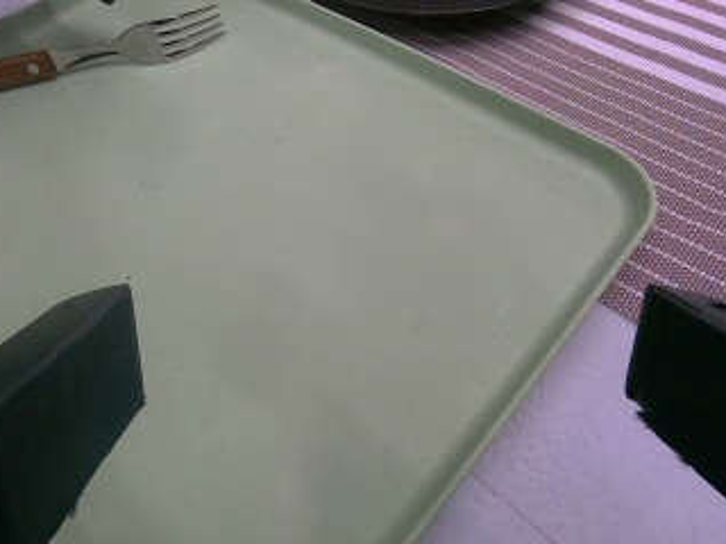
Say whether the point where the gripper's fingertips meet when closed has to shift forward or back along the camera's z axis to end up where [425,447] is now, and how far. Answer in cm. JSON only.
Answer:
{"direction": "forward", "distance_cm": 6.0}

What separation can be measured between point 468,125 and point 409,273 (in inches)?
3.74

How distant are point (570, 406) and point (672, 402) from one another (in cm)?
10.2

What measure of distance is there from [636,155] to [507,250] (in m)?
0.093

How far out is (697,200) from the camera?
0.765ft

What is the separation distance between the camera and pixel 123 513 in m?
0.161

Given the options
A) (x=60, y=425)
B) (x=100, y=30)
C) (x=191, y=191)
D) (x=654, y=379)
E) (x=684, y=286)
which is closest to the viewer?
(x=60, y=425)

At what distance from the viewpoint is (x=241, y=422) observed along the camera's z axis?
0.178 m

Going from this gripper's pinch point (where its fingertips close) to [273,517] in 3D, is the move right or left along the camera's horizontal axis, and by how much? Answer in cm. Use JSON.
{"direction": "left", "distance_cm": 3.2}

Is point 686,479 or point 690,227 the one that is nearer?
point 686,479

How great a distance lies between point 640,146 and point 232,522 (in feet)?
0.822

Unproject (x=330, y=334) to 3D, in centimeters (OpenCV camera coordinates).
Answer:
(-1.3, 2.5, 19.6)

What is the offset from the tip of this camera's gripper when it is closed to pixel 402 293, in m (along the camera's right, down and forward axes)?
(0.013, 0.003, 0.093)

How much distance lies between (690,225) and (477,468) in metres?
0.148

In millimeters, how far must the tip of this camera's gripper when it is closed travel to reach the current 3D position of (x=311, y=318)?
91

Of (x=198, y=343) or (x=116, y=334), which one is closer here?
(x=116, y=334)

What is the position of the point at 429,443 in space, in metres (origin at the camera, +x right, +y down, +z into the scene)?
(0.023, 0.060, 0.173)

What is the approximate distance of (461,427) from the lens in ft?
0.577

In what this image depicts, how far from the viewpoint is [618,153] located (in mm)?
231

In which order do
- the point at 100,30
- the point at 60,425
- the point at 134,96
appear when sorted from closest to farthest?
the point at 60,425
the point at 134,96
the point at 100,30

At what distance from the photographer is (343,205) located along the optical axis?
0.759ft

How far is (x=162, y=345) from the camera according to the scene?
0.194 metres

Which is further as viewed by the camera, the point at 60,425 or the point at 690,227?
the point at 690,227

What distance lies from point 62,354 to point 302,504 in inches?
4.75

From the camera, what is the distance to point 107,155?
25.3 centimetres

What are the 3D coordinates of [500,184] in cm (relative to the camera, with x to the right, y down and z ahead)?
(6.4, -4.1, 23.5)

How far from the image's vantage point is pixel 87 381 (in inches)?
2.75
